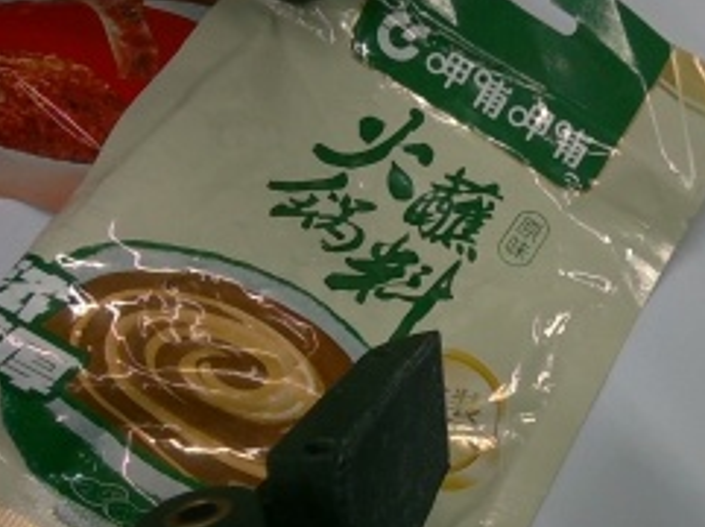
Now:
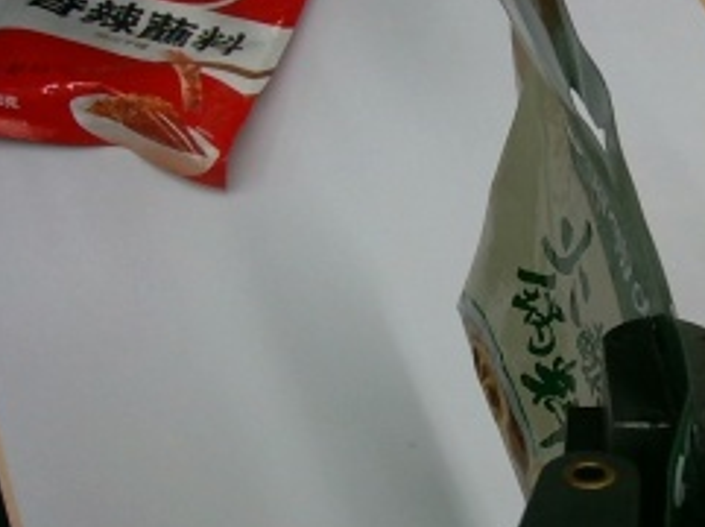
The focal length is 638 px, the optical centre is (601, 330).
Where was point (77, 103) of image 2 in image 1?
out of view
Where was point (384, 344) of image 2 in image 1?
[699, 509]
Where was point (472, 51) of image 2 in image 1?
out of view
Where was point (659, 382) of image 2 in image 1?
on the gripper
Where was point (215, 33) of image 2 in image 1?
out of view
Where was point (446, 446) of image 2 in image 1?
out of view
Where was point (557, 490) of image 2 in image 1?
on the gripper
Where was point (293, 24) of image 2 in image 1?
out of view
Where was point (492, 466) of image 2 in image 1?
out of view
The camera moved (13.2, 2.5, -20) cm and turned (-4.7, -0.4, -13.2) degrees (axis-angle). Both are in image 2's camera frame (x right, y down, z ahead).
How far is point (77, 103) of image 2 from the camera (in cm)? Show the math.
Same point in image 1: out of view, so can't triangulate
Depth by eye ≈ 32.8 cm
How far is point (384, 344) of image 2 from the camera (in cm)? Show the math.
Same point in image 1: (699, 509)
Lens distortion: small
Without the rotation = (699, 509) rotated by (4.7, 0.4, 13.2) degrees = (665, 472)
Disparity in x = 665 - 384 = 281 px
Pixels from centre = 665 - 601 = 64 px
Depth = (focal length * move right - pixels from centre * move ahead) / disparity = (638 * 13.2 - 64 * (-20)) / 281 = (8421.6 - (-1280)) / 281 = 9701.6 / 281 = 34.5 cm
